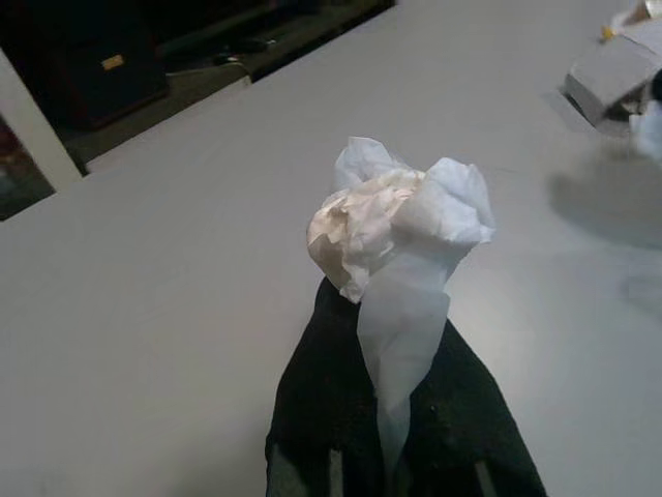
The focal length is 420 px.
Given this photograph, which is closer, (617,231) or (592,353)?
(592,353)

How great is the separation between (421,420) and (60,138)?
1019mm

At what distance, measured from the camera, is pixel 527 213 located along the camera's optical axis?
277 millimetres

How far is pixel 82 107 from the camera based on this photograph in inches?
33.71

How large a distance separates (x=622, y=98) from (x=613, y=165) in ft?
0.24

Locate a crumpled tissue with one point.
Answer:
[399,223]

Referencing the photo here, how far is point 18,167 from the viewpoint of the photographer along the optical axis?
0.78 m

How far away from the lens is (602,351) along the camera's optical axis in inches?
7.56

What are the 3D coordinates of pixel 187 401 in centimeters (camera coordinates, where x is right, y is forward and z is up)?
(-7.2, 21.1, -7.7)

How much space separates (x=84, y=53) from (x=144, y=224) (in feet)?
2.27

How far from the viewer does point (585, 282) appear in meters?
0.23

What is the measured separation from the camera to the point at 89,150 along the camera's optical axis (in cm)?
85.6

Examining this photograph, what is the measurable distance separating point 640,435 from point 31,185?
95.6 cm

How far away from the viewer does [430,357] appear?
0.06 m

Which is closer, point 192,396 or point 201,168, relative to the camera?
point 192,396

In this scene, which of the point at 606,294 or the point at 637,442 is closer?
the point at 637,442

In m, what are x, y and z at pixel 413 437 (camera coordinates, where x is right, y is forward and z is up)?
(0.011, 0.059, -0.027)

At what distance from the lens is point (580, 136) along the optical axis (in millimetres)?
341
